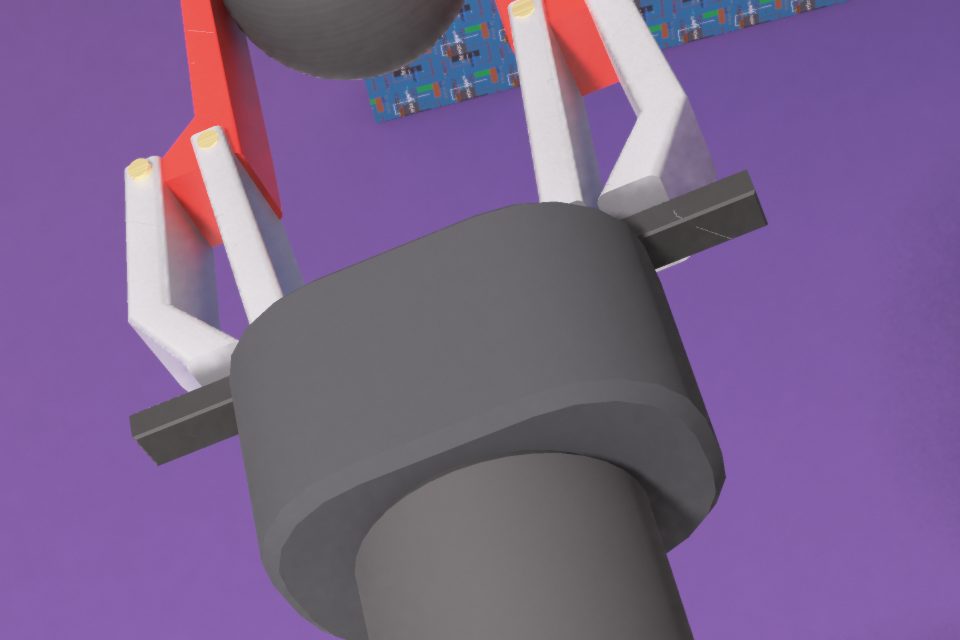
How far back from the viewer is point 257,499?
1.154 feet

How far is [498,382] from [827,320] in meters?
1.499

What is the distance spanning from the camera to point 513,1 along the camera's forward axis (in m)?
0.410

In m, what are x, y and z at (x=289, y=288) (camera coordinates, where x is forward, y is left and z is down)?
(0.395, 0.036, -0.006)

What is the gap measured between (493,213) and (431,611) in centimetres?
7.2

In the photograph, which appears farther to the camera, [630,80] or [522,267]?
[630,80]

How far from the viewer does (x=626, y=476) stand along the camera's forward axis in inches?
13.56

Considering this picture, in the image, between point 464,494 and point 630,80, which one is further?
point 630,80

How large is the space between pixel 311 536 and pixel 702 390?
1.448 meters

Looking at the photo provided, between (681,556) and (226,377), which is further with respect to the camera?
(681,556)

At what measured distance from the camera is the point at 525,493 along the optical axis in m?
0.331

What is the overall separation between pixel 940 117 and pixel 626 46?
63.37 inches

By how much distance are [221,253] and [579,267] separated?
1.644 meters

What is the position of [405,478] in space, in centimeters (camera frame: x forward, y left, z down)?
(33.9, 1.2, 2.5)

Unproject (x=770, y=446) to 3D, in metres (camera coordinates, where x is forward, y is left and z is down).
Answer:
(1.728, -0.238, 0.104)

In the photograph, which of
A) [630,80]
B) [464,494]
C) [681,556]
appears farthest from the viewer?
[681,556]

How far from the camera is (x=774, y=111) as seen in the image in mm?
1983

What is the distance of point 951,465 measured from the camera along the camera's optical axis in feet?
5.539

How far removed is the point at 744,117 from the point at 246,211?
162.2cm

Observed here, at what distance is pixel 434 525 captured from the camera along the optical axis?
0.331 m

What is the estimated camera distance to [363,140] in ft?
6.704

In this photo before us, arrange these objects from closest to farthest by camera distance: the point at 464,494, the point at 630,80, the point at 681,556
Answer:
1. the point at 464,494
2. the point at 630,80
3. the point at 681,556

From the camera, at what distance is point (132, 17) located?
222.2 cm
